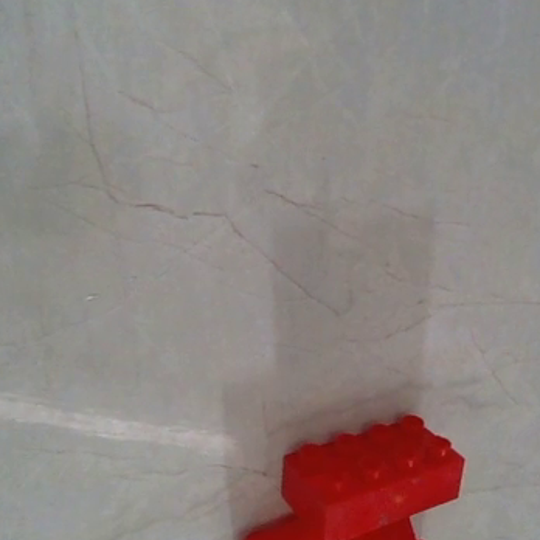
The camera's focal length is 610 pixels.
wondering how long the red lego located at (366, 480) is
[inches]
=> I make the red lego located at (366, 480) about 2.6 inches.
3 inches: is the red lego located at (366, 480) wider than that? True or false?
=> False.
